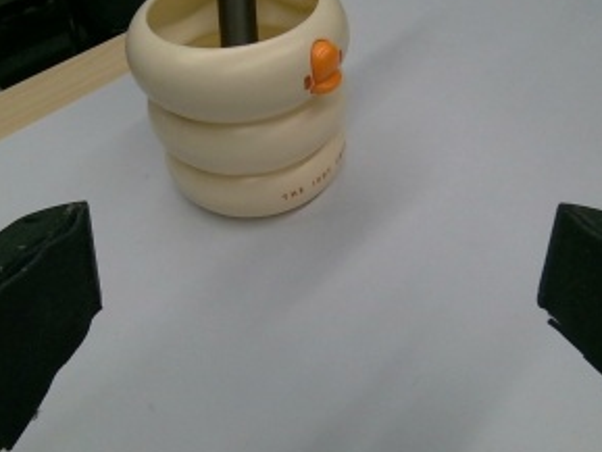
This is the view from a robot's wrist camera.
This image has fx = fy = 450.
<question>Depth estimate for the holder near (248,103), please.</question>
<answer>7.2 inches</answer>
<question>From the camera, how far is point (76,82)?</question>
<answer>14.9 inches</answer>
<question>I'm trying to figure out how much farther back point (346,211) is than point (101,325). Any idea?</question>
<answer>1.5 inches</answer>
<question>Need depth of point (432,42) from the camera.</question>
<answer>13.7 inches</answer>
<question>Which of point (475,250) and point (7,167) is at the greater distance from the camera?</question>
<answer>point (7,167)</answer>
<question>Need depth of point (490,176) from the camera.</question>
<answer>10.2 inches</answer>
<question>Checking: how far is point (432,42) from the holder near (248,103)?</question>
<answer>8.8 inches</answer>
